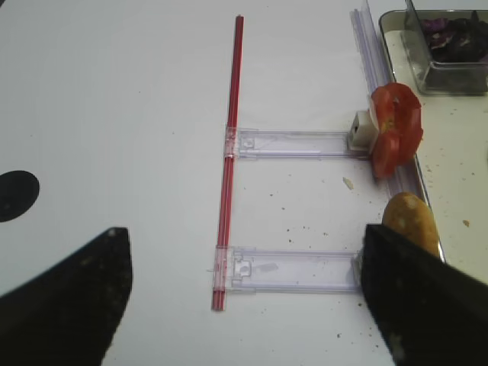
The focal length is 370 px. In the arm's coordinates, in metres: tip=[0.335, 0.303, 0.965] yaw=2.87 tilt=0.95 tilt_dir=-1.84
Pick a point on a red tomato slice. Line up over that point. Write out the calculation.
Red tomato slice: at (386, 148)
Spot straight below the gripper: (245, 347)
Offset right in the image ≈ 0.130 m
Offset up in the image ≈ 0.157 m
Image right, in the arm's axes = (cos(yaw), sin(yaw)) = (cos(2.87), sin(2.87)) = (-0.963, 0.268)
Image up, in the arm's axes = (-sin(yaw), cos(yaw)) = (-0.268, -0.963)
Move = offset right · image right + offset up · image up = 0.130 · (-0.963, 0.268) + 0.157 · (-0.268, -0.963) = (-0.167, -0.116) m
Goal = tip + move = (0.335, 0.303) + (-0.167, -0.116) = (0.168, 0.187) m
Distance to move = √((-0.167)² + (-0.116)²) = 0.203 m
Lined up already (within 0.02 m)? 0.203 ≥ 0.02, so no
